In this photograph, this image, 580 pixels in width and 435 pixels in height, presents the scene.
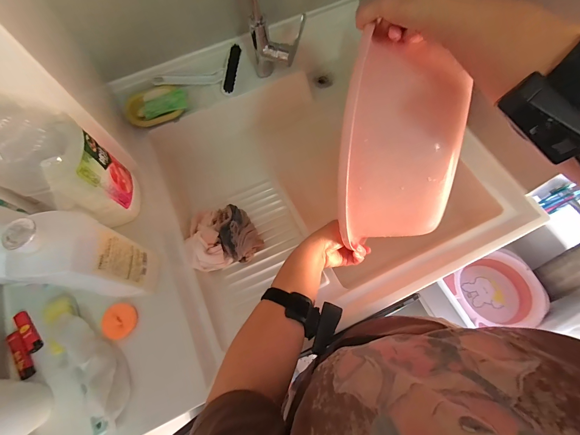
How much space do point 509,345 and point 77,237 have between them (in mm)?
447

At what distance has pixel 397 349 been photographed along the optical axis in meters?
0.254

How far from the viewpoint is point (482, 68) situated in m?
0.267

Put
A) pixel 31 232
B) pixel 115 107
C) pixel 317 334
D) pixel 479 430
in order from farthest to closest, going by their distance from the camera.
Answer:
pixel 115 107
pixel 317 334
pixel 31 232
pixel 479 430

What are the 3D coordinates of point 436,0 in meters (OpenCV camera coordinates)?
(0.137, -0.203, 0.263)

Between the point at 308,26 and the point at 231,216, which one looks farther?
the point at 308,26

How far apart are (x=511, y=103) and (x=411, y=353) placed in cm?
21.8

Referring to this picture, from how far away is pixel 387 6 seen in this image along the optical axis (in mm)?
301

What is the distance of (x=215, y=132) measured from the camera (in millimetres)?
677

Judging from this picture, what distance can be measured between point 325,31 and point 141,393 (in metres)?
0.890

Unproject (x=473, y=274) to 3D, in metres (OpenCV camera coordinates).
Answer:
(0.757, 0.236, 1.163)

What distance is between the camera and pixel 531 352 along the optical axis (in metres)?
0.208

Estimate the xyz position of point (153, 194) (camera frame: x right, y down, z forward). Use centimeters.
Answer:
(-27.4, -4.5, 56.0)

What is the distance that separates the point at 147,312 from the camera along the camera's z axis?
0.481 meters

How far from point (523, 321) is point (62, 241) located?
4.509ft

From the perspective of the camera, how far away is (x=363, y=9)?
0.327 meters

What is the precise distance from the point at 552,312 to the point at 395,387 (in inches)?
47.71

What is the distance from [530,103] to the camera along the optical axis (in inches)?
8.17

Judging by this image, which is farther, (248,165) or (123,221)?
(248,165)

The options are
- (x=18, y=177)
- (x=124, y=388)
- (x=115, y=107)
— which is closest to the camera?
(x=124, y=388)

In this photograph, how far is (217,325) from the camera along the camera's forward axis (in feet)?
1.606

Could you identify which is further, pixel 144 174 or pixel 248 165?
pixel 248 165

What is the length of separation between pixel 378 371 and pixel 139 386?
1.287ft
